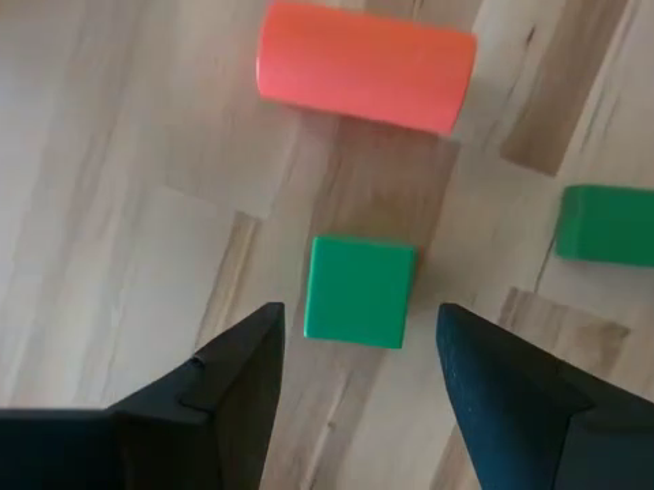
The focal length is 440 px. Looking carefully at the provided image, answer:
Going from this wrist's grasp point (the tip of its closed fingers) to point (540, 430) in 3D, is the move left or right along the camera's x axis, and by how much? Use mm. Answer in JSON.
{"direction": "right", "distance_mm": 22}

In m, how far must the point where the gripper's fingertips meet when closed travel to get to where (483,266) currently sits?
0.06

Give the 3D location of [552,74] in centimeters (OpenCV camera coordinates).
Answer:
(7.5, -5.7, 14.6)

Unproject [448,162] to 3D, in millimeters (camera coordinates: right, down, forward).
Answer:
(42, -28, 152)

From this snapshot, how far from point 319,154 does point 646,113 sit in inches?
4.33

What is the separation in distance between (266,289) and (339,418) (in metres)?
0.06

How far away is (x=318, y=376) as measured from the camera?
0.16 m

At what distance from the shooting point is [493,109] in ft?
0.49

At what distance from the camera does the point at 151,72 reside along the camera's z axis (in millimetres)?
157

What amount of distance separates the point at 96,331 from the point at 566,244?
0.17 meters

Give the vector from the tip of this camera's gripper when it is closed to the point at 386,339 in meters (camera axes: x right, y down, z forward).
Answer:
(0.008, 0.009, 0.027)

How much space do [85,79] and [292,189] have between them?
8.5 centimetres

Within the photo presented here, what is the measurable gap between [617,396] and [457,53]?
9.7cm

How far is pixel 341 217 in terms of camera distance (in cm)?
15.6

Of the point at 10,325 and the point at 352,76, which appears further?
the point at 10,325

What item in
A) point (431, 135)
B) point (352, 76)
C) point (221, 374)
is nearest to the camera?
point (221, 374)

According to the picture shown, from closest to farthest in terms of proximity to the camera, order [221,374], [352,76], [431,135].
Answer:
1. [221,374]
2. [352,76]
3. [431,135]

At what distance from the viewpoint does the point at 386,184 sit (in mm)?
154

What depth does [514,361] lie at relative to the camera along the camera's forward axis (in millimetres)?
75

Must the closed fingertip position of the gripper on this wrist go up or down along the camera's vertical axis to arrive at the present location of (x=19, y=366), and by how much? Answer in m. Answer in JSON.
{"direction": "down", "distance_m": 0.028}

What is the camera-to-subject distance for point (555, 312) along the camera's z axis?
0.502ft

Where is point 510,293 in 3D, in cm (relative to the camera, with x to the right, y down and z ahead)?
(6.4, 1.7, 15.4)

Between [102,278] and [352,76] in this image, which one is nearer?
[352,76]

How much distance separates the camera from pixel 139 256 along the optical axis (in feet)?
0.54

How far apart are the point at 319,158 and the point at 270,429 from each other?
0.09m

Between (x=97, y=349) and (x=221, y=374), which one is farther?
(x=97, y=349)

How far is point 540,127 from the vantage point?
0.15 meters
